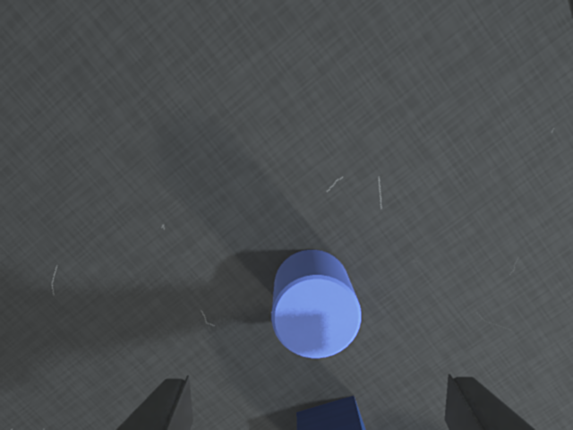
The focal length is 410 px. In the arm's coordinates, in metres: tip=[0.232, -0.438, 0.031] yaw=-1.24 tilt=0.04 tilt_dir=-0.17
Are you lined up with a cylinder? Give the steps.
Cylinder: at (314, 305)
Going straight down, the gripper lands at: (309, 327)
Offset right in the image: about 0.002 m
Offset up in the image: about 0.009 m
Image right, in the arm's axes = (cos(yaw), sin(yaw)) = (cos(-1.24), sin(-1.24)) = (0.325, -0.946)
Image up, in the arm's axes = (-sin(yaw), cos(yaw)) = (0.946, 0.325)
Move = offset right * image right + offset up * image up = 0.002 * (0.325, -0.946) + 0.009 * (0.946, 0.325) = (0.009, 0.001) m
Target = tip + move = (0.232, -0.438) + (0.009, 0.001) = (0.241, -0.437) m
Length of the move = sqrt(0.009^2 + 0.001^2) = 0.009 m
Lined up (within 0.02 m)? 0.009 < 0.02, so yes
